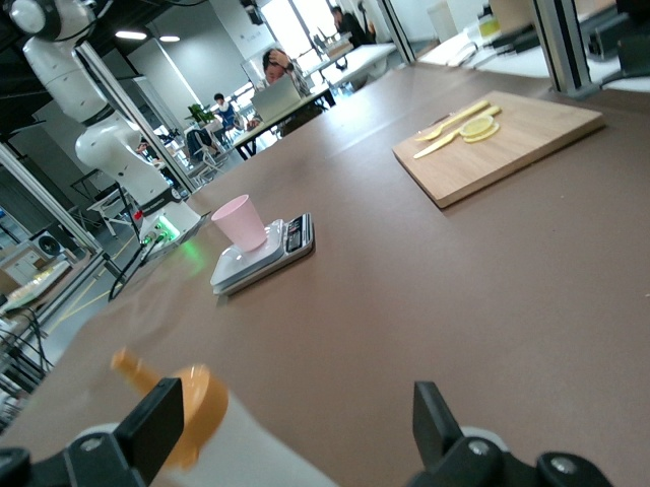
Prompt: Answer right or left: where is the cutting board near (x=538, y=127) relative to the bottle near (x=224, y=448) in the photo?
Response: Right

Prompt: Is the cutting board near (x=538, y=127) to the right of the scale near (x=289, y=240) or to the left of it, in the image?
Response: Right

Prompt: Which way across the photo must the pink cup be dragged so that it reaches the cutting board near (x=538, y=127)? Answer right or left.
Response: Right

Prompt: To head to the scale near (x=289, y=240), should the bottle move down or up in the image?
Response: Up

Prompt: For grasp planning: is the width of the pink cup less than 4 centimetres?
Response: No

